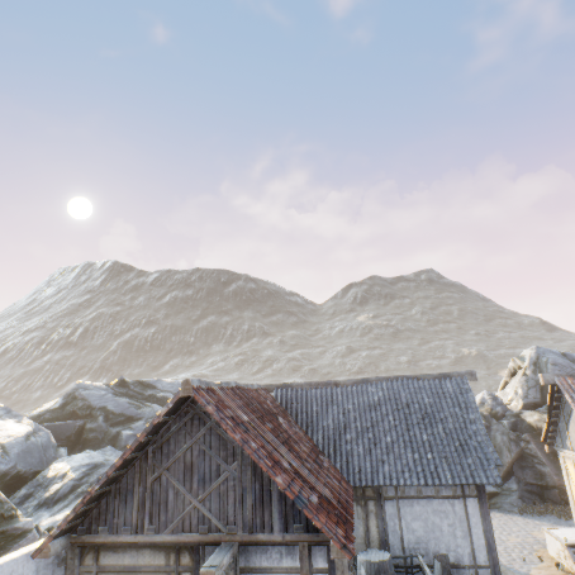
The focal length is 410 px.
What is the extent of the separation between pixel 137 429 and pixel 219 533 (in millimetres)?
18452

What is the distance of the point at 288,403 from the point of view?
600 inches

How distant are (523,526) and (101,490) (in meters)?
17.2

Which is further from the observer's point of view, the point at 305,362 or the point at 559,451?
the point at 305,362

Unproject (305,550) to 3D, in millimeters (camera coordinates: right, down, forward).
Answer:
(349, 5126, 8230)

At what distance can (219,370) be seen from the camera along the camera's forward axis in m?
80.3

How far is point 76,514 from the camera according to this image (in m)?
8.28

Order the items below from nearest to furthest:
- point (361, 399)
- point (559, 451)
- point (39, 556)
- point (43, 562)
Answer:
point (39, 556)
point (43, 562)
point (361, 399)
point (559, 451)

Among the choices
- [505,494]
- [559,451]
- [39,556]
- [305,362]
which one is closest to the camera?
[39,556]

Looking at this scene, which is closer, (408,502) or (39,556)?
(39,556)

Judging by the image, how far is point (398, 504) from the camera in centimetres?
1295

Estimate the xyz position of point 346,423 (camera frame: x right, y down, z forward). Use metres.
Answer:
(2.00, 4.69, 14.23)

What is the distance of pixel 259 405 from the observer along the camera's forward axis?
11.9m

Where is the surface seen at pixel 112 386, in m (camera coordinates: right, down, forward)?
(-12.30, 7.03, 28.70)

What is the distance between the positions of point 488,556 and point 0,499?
14398 millimetres

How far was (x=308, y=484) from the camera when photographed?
8929mm

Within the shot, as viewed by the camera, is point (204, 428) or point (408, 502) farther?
point (408, 502)

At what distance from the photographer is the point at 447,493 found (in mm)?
12878

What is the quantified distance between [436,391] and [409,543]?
4.70 meters

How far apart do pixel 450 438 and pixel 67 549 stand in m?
10.7

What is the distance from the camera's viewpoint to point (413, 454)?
13.0m

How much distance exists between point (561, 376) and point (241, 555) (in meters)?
13.1

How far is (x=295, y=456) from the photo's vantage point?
33.3 feet
